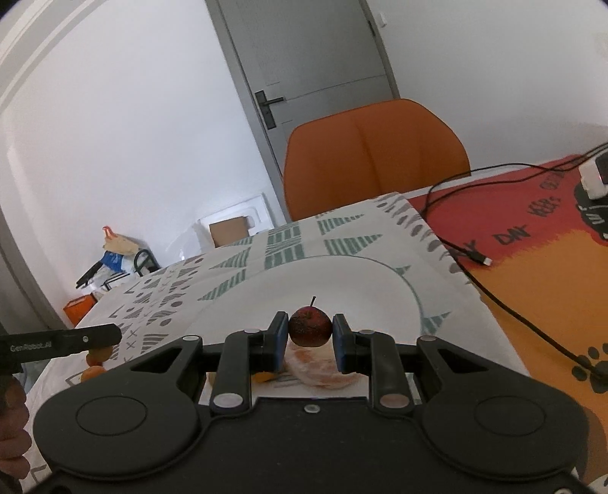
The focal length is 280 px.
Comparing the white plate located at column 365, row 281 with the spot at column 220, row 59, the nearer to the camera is the white plate located at column 365, row 281.
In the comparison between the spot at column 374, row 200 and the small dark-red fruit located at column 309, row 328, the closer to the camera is the small dark-red fruit located at column 309, row 328.
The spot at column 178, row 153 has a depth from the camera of 1508 mm.
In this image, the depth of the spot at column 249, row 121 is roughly 1447 mm.
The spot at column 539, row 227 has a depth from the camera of 258 mm.
